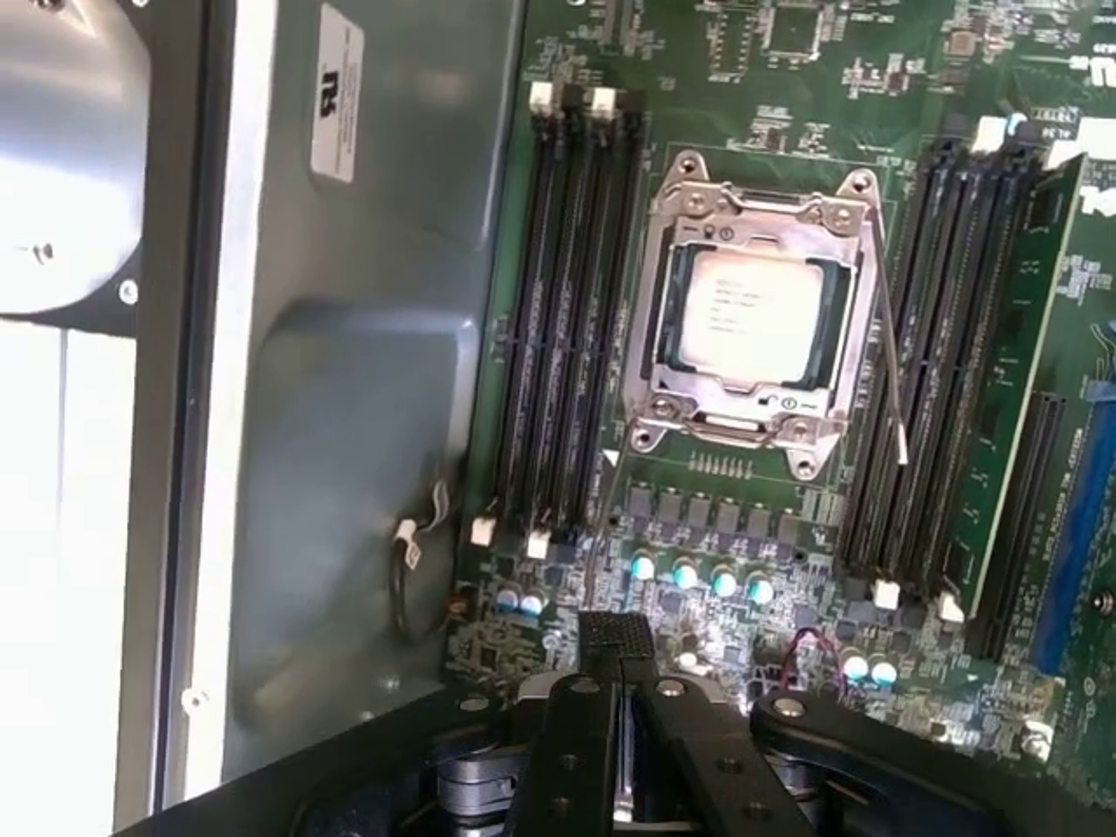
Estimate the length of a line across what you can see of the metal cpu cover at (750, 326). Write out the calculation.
Physical size: about 8.2 cm
Edge pixels: (731, 444), (773, 194)
Apparent size = sqrt((773 - 731)^2 + (444 - 194)^2) = 254 px
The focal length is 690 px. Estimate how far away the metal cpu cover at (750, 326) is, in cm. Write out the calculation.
Depth = focal length * physical size / apparent size = 690 * 8.2 / 254 = 22.3 cm
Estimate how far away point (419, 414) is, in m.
0.216
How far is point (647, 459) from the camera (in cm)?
24.5
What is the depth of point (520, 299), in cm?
24.3
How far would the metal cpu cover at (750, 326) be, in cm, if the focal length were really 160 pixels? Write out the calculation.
Depth = focal length * physical size / apparent size = 160 * 8.2 / 254 = 5.2 cm
